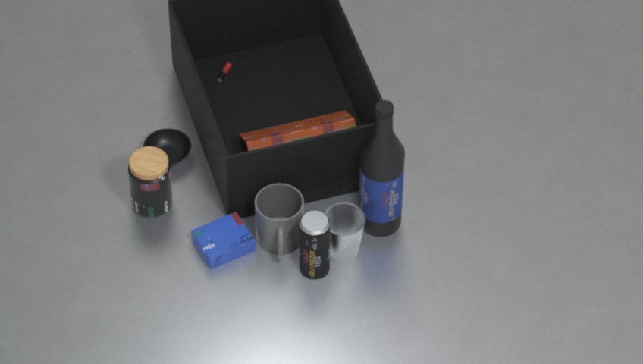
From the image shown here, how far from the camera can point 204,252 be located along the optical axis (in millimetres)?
3577

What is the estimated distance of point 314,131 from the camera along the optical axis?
3674 mm

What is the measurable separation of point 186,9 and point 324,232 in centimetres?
57.2

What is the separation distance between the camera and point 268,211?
363.6 cm

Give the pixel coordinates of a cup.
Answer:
(345, 230)

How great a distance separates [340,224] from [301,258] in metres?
0.110

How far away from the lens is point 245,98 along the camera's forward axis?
151.16 inches

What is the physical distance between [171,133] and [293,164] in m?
0.288

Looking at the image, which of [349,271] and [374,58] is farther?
[374,58]

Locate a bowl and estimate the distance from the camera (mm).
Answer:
[170, 144], 3764 mm

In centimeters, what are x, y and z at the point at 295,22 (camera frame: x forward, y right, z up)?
(390.6, -5.0, 30.3)

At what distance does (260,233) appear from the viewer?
3.585 meters

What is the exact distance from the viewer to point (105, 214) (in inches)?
144.22

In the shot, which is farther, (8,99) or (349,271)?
(8,99)

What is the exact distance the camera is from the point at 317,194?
3.672m

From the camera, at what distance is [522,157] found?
12.319ft

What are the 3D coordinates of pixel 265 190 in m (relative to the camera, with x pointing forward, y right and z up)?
(3.585, -0.098, -0.015)

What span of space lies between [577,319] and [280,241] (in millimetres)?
524
